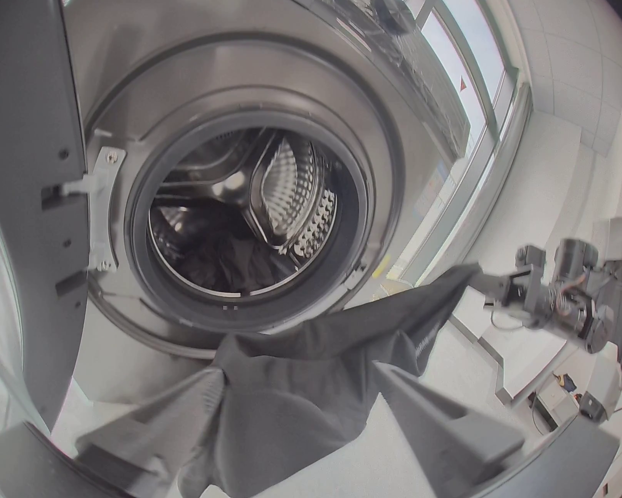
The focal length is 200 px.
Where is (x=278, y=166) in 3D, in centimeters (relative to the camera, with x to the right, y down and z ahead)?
(-8.3, -21.8, 50.5)

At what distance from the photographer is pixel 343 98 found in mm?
194

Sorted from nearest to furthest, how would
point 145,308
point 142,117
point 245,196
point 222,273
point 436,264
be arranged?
point 142,117
point 145,308
point 222,273
point 245,196
point 436,264

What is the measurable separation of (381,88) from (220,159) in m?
0.355

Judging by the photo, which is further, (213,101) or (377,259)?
(377,259)

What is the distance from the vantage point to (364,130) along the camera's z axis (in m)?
0.227

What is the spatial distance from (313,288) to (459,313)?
7.688 ft

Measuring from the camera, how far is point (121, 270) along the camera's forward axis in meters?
0.164

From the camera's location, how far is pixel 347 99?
19.5 cm

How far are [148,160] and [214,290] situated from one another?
0.839ft

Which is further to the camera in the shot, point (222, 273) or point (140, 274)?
point (222, 273)

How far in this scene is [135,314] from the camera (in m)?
0.195

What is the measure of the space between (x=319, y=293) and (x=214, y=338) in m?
0.194

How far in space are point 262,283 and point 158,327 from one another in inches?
8.21

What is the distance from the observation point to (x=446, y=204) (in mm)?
1709

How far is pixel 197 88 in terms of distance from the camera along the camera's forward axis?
0.129 meters

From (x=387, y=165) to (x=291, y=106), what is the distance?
0.525ft

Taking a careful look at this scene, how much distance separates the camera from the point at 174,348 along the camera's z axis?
0.242m

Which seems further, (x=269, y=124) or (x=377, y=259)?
(x=377, y=259)

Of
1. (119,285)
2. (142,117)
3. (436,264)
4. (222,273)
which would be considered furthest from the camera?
(436,264)

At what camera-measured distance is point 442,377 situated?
3.167ft

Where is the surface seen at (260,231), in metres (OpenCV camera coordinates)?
(-0.143, -0.052, 0.561)

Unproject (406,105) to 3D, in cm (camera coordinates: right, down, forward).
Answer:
(12.9, -19.1, 22.3)
